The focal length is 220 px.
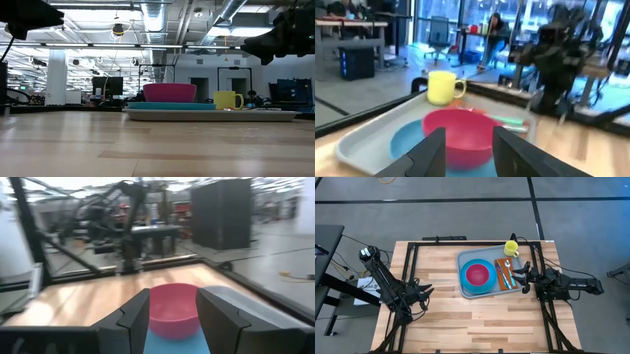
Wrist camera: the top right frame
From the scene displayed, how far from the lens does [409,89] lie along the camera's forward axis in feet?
10.95

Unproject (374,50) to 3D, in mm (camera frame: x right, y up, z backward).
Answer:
(-1605, 614, -3500)

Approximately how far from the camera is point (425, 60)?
16.040 ft

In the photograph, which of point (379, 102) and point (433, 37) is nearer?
point (379, 102)

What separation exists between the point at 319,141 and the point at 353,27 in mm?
3709

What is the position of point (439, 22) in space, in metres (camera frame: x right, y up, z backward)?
(-0.702, 1.390, -4.718)

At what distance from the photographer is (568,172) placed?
0.214 feet

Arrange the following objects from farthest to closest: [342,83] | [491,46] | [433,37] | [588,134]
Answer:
[433,37] → [491,46] → [342,83] → [588,134]

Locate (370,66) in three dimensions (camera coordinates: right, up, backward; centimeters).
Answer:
(-168.4, 36.3, -353.5)

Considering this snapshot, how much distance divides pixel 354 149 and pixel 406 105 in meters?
0.20

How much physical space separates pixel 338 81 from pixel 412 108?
122.93 inches

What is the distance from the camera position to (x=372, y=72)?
3608 mm

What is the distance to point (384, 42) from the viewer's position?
3.92m

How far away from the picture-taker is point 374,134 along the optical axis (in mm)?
482

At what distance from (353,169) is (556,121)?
0.60 metres

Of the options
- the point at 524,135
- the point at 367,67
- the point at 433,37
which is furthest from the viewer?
the point at 433,37

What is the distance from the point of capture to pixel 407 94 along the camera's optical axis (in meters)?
3.15

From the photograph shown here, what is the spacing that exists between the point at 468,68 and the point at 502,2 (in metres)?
1.36

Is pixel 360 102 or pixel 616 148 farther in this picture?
pixel 360 102

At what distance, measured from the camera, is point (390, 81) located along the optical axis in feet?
11.62

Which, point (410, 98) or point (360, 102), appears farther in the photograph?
point (360, 102)

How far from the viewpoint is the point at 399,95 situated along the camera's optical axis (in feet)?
9.97

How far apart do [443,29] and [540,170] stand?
4.88 metres
